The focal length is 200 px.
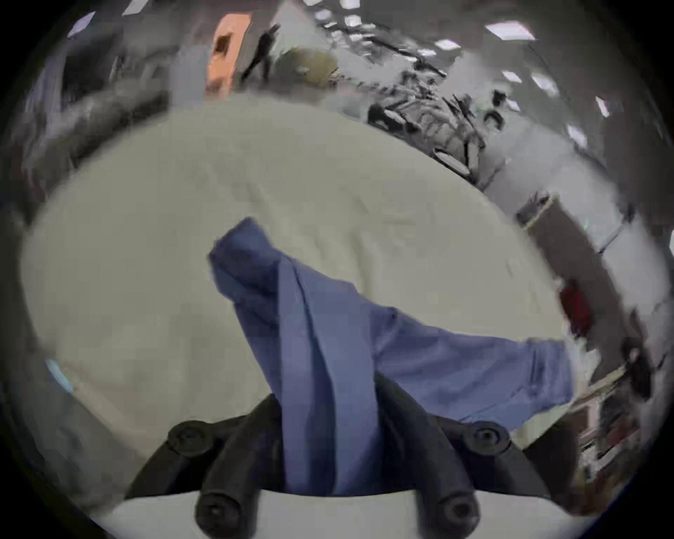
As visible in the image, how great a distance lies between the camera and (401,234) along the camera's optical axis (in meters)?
0.333

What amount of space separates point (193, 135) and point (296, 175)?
0.405 meters

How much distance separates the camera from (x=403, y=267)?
28.6 centimetres

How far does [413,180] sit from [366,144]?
0.781ft

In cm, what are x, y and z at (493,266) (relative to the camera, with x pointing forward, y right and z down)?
(38.4, 37.2, -0.8)

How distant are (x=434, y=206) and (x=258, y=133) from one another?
0.527 m

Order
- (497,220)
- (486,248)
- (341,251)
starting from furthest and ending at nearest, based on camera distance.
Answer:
(497,220) → (486,248) → (341,251)

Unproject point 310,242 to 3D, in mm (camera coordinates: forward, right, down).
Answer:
(264, -37, -37)

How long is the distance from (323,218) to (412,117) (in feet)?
16.416

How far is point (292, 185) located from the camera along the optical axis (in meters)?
0.333

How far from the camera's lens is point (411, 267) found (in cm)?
29.1

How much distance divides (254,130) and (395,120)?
11.016 ft

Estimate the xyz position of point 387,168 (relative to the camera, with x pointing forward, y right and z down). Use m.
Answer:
(0.513, 0.144, -0.291)

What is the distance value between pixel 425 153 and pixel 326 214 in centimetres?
343.4

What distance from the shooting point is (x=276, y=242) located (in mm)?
250

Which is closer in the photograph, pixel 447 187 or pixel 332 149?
pixel 332 149

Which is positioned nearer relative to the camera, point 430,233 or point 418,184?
point 430,233

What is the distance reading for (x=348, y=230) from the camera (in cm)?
30.0

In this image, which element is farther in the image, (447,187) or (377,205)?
(447,187)

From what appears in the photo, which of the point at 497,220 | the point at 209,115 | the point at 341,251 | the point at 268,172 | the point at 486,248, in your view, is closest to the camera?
the point at 341,251

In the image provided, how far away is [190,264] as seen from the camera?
0.202 metres

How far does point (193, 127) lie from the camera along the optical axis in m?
0.427

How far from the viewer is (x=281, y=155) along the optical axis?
394 mm
